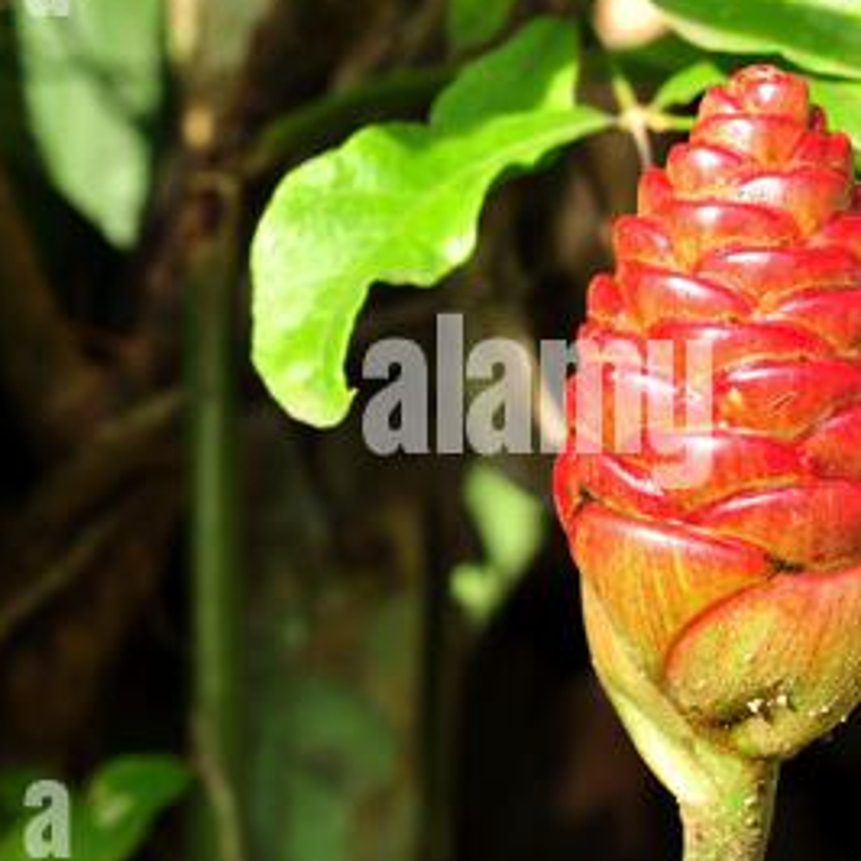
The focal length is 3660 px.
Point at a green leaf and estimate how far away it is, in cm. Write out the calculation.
Location: (399, 212)
Endpoints: (254, 357), (574, 30)
Size in the image = √((574 − 254)² + (357 − 30)²) = 458 px
Real size ≈ 6.5 cm
Depth = focal length × real size ÷ size in the image = 3660 × 6.5 ÷ 458 = 51.9 cm
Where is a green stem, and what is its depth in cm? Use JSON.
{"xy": [218, 564], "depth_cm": 68.5}
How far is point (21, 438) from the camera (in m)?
0.74
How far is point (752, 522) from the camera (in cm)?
45.9
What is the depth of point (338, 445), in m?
0.73
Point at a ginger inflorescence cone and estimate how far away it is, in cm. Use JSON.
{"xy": [749, 461], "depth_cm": 45.8}
